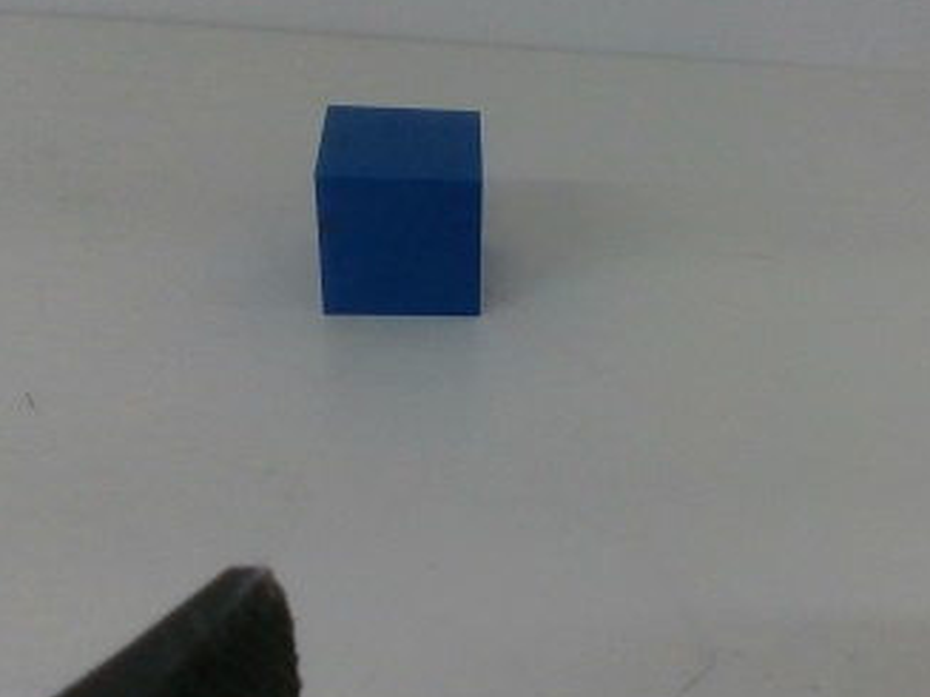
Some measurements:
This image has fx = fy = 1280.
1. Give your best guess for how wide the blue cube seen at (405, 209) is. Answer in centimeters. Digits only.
5.2
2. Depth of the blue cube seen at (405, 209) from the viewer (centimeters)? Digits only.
40.8
